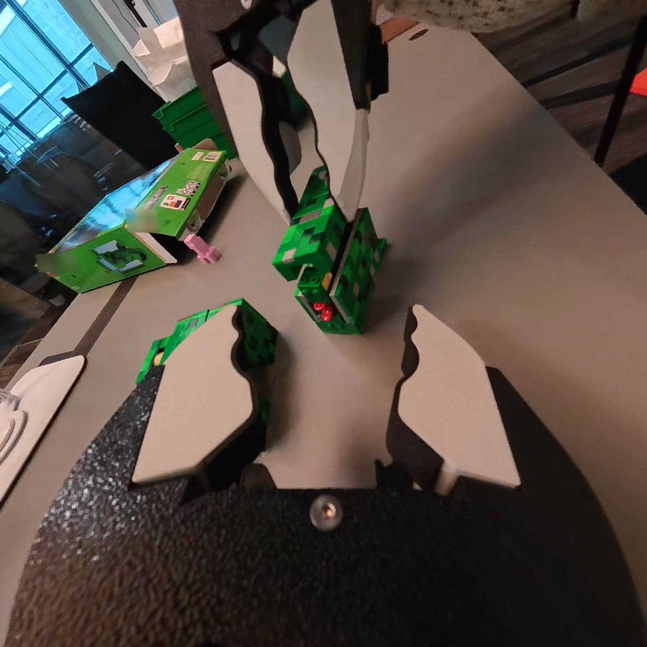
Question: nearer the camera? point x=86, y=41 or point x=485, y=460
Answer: Point x=485, y=460.

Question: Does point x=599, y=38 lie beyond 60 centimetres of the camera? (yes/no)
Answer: Yes.

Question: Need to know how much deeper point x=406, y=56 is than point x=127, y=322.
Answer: ~11.7 centimetres.

